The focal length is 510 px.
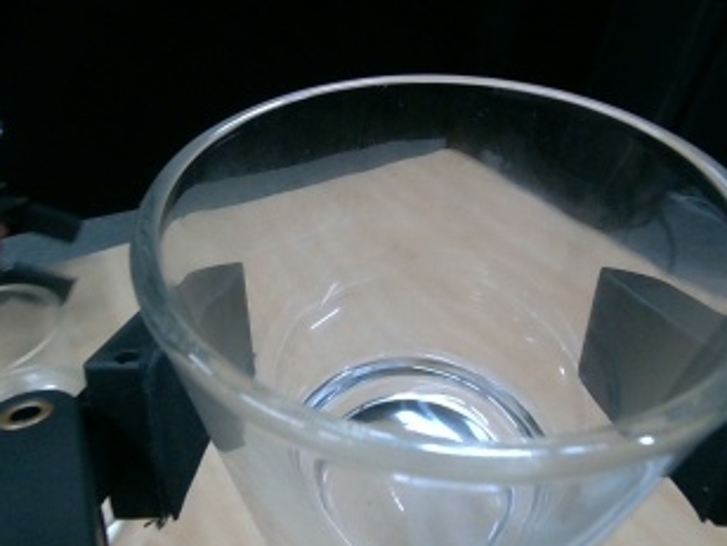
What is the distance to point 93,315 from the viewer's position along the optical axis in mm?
406

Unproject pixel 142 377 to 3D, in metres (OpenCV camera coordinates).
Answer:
(-0.029, 0.013, 0.066)

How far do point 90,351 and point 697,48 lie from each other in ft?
4.71

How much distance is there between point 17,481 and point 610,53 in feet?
5.07

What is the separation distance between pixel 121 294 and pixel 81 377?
0.292 ft

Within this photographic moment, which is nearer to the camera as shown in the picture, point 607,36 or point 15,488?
point 15,488

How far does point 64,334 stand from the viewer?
389 mm

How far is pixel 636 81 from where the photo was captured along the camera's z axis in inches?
51.30

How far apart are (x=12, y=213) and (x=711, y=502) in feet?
1.50

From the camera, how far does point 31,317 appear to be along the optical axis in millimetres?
393

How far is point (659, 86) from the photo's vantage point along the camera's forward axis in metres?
1.27

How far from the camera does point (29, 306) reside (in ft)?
1.30

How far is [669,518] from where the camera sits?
0.30 meters

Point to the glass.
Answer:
(456,381)

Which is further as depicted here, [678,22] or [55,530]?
[678,22]

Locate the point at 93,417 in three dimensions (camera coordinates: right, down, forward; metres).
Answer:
(-0.036, 0.019, 0.068)

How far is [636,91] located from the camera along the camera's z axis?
1312 mm
